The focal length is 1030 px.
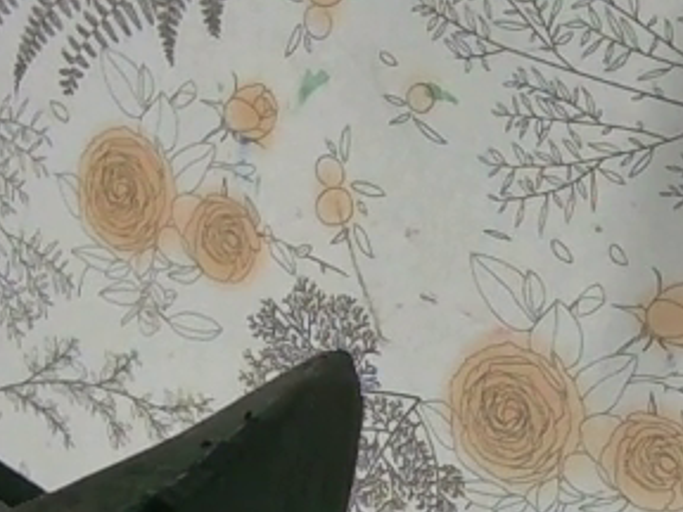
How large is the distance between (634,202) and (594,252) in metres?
0.02

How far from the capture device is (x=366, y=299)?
0.30 m

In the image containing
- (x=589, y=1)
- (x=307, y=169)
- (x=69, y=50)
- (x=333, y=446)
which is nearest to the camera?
(x=333, y=446)

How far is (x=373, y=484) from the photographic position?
306 millimetres

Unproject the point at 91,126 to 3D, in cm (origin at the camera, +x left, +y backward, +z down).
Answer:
(7.6, -35.3, -4.1)

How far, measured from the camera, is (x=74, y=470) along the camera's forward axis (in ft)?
1.24

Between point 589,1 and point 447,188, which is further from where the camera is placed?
point 447,188

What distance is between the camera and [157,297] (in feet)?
1.13

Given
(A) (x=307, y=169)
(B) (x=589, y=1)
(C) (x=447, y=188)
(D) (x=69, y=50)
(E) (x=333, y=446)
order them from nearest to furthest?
(E) (x=333, y=446) < (B) (x=589, y=1) < (C) (x=447, y=188) < (A) (x=307, y=169) < (D) (x=69, y=50)

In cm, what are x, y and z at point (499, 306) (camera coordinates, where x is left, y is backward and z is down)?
(-4.2, -27.4, 1.4)

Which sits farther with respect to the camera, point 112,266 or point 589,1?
point 112,266

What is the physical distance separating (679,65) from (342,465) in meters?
0.14

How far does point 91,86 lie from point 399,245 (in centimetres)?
12.1

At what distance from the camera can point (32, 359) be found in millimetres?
383

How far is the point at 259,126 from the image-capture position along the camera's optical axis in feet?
1.03

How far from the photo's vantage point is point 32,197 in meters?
0.37

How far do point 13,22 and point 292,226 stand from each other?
0.413 feet

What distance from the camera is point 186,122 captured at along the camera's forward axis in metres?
0.33

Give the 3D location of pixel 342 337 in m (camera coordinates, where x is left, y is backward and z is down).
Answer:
(-0.002, -0.306, 0.024)

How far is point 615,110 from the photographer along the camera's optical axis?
0.25m

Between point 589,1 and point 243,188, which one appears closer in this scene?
point 589,1

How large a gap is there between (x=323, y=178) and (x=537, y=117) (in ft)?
0.23
